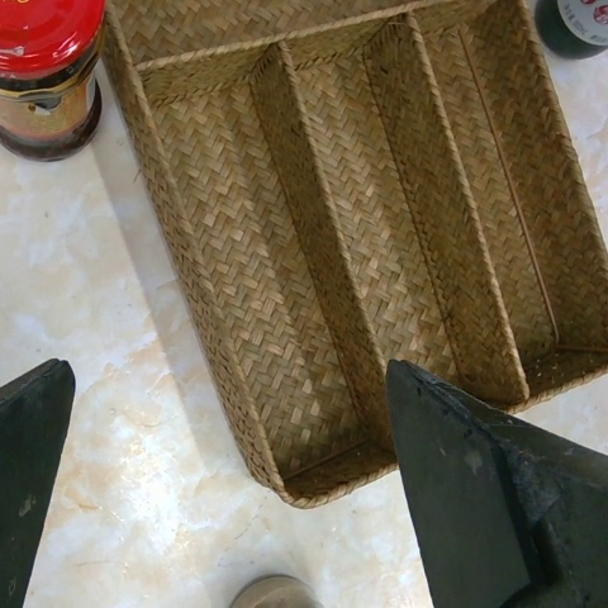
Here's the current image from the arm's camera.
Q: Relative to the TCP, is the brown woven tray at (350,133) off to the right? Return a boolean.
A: true
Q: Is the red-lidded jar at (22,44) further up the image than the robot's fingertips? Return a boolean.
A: true
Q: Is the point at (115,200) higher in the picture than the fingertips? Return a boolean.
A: true
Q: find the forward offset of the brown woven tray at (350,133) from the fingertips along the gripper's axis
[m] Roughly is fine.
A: ~0.25 m
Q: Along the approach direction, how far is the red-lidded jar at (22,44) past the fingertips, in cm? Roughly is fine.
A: ~12 cm
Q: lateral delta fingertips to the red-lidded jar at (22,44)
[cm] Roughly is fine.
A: left: 7 cm
